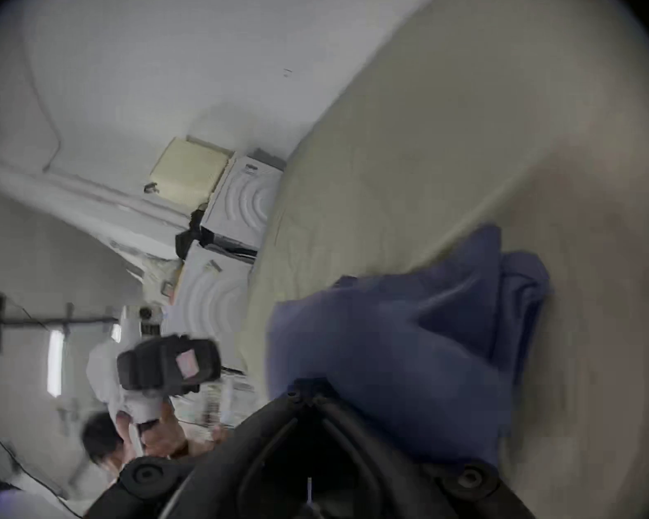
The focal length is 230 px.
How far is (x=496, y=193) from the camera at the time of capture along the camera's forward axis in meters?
0.115

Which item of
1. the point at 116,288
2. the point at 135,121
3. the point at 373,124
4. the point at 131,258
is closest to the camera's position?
the point at 373,124

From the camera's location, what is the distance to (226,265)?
44.63 inches

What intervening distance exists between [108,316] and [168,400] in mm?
5225

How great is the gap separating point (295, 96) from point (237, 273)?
0.966 meters

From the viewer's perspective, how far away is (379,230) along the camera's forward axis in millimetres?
215

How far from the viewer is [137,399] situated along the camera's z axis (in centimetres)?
15.9

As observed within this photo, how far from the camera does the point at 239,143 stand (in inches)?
55.12

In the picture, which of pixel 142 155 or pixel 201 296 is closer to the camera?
pixel 201 296

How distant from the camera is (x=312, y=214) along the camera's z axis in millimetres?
435

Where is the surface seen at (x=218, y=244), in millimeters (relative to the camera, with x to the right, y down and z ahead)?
(-590, -94, 1216)

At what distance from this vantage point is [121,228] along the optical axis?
5.253 ft

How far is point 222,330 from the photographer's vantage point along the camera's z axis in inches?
41.23

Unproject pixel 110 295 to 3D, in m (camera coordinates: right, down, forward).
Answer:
(-4.313, 0.613, 3.342)

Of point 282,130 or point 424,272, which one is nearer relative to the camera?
point 424,272

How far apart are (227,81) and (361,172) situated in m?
1.189

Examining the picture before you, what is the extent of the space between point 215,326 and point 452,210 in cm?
114.9
